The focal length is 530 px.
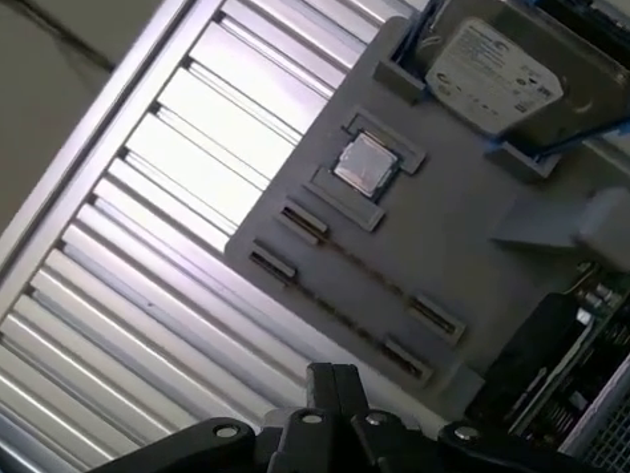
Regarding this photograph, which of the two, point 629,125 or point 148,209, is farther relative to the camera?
point 148,209

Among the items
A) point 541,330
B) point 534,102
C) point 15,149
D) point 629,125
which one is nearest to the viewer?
point 629,125

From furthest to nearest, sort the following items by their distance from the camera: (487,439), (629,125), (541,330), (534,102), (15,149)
(15,149)
(541,330)
(534,102)
(629,125)
(487,439)

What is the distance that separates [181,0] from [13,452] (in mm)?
341

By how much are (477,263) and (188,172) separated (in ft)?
0.69

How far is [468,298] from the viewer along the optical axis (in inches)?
14.17

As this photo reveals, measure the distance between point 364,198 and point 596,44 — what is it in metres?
0.17

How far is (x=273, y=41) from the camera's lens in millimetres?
362

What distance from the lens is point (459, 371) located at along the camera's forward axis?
1.175ft

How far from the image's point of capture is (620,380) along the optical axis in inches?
12.16

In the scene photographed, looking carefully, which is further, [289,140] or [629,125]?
[289,140]

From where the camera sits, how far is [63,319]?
0.37m

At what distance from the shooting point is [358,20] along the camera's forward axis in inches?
14.28

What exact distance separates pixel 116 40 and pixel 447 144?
976 millimetres

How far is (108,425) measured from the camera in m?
0.37

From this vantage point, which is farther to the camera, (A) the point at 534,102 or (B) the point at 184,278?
(B) the point at 184,278

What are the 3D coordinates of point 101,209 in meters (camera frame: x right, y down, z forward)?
(-0.151, -0.019, 0.365)

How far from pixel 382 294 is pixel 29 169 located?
3.348 ft

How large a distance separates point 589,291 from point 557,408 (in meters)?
0.09

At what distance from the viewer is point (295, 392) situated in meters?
0.37

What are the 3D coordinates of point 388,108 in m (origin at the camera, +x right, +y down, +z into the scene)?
(0.050, -0.087, 0.355)

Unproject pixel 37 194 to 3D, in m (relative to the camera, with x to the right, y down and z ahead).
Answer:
(-0.195, -0.029, 0.360)

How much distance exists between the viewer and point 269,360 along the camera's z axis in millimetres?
368
